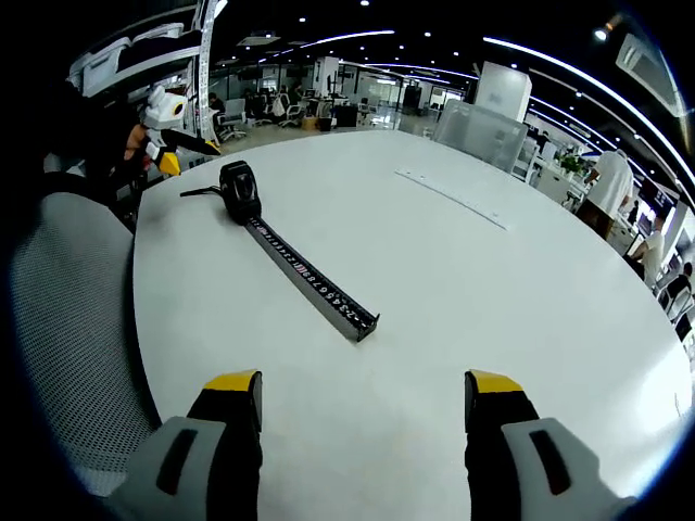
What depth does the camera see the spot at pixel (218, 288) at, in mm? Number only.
228

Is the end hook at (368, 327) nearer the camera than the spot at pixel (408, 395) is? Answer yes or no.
no

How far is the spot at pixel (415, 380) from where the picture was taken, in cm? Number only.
18.0

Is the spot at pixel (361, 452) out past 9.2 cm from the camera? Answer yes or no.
yes

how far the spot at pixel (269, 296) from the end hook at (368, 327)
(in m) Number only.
0.108

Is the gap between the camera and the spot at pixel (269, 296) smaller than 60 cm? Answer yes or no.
yes

